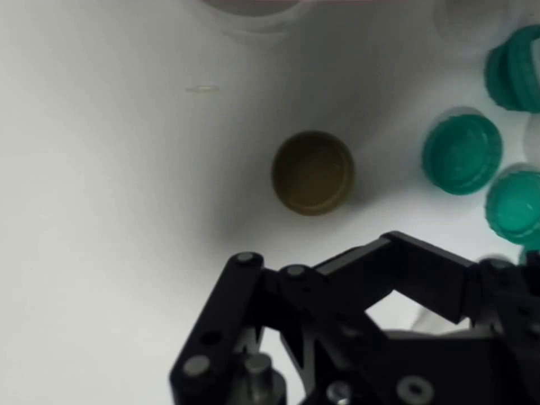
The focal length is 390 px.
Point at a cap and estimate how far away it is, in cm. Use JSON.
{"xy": [312, 172], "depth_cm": 18.7}
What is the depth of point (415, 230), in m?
0.206
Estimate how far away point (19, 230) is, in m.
0.171
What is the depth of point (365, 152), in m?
0.191
